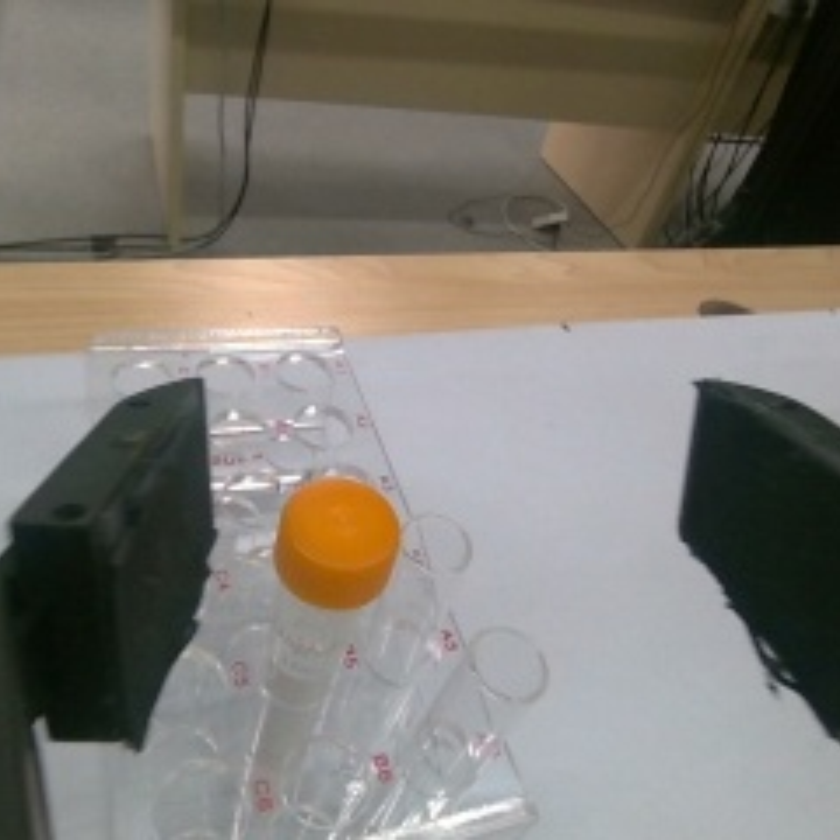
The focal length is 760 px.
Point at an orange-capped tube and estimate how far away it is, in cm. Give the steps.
Location: (334, 575)
Edges: (321, 608), (352, 482)
Apparent span = √((352 - 321)² + (608 - 482)²) = 130 px
Physical span ≈ 2.2 cm
Depth = focal length · physical span / apparent span = 760 · 2.2 / 130 = 12.9 cm
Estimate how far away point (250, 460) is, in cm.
20.5
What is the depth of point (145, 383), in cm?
22.0
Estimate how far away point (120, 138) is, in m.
1.925
